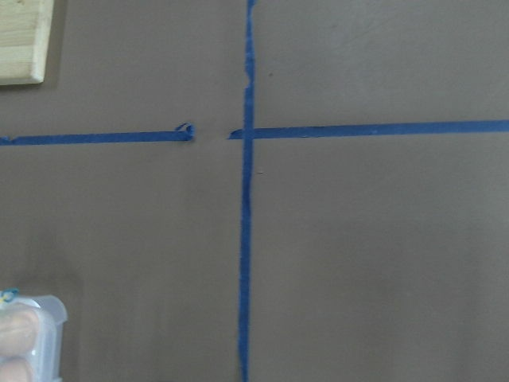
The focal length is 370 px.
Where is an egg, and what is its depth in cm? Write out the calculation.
Position in the image: (18, 321)
Edge pixels: (19, 308), (19, 354)
Size in the image = 354 - 308 = 46 px
Physical size ≈ 3.9 cm
Distance from the camera = focal length × physical size / size in the image = 370 × 3.9 / 46 = 31.4 cm
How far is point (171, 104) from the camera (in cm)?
36.7
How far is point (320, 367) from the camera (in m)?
0.309
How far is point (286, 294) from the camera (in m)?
0.322
